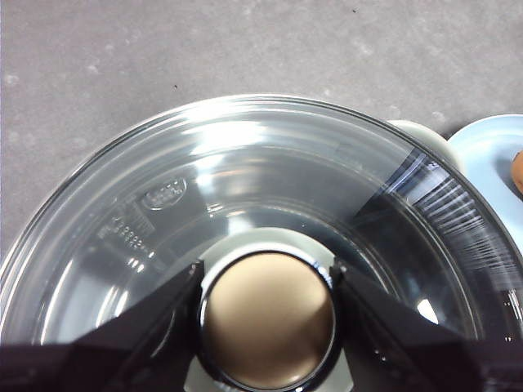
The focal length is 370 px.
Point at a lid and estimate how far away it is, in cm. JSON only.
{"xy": [211, 171], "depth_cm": 17.4}
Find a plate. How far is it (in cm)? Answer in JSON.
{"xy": [487, 144], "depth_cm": 36.5}
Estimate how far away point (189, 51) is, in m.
0.41
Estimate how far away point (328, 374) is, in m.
0.10
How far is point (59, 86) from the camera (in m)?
0.38
